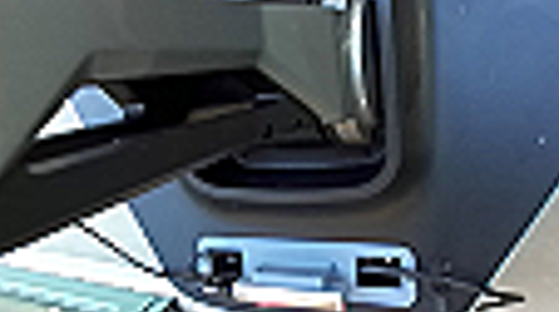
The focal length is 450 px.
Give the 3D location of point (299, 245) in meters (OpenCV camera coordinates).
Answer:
(0.020, 0.087, 0.438)

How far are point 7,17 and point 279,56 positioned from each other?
0.517 ft

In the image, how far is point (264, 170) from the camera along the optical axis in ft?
1.517

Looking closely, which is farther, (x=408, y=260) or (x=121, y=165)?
(x=408, y=260)

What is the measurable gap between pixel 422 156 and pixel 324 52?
13.3cm

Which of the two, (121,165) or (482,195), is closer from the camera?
(121,165)

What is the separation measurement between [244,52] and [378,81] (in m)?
0.152

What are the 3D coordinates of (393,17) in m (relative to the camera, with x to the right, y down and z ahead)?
(0.090, -0.110, 0.349)

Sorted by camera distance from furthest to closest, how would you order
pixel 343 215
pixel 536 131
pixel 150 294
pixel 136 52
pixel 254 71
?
pixel 150 294, pixel 343 215, pixel 536 131, pixel 254 71, pixel 136 52

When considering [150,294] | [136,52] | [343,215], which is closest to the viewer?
[136,52]

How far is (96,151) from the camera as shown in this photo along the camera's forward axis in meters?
0.163

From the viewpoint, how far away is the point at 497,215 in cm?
35.4

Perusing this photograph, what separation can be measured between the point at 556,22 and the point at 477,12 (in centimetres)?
5.7

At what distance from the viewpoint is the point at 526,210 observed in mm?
346

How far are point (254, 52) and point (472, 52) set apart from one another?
0.655ft

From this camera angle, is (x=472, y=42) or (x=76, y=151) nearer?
(x=76, y=151)

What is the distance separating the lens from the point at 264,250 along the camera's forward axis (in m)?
0.463

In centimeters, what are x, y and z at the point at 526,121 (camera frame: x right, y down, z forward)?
(19.1, -2.7, 33.7)

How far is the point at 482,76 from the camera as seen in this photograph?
34.5 centimetres

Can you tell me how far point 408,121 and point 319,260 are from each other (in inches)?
6.29

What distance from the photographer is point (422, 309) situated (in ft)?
1.278

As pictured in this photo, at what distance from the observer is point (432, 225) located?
37.4cm

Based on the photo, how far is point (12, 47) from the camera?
0.384 feet
